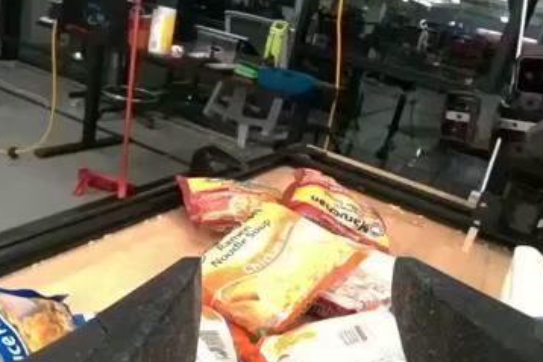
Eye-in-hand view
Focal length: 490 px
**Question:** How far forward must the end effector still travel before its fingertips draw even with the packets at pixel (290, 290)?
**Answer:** around 0.242 m

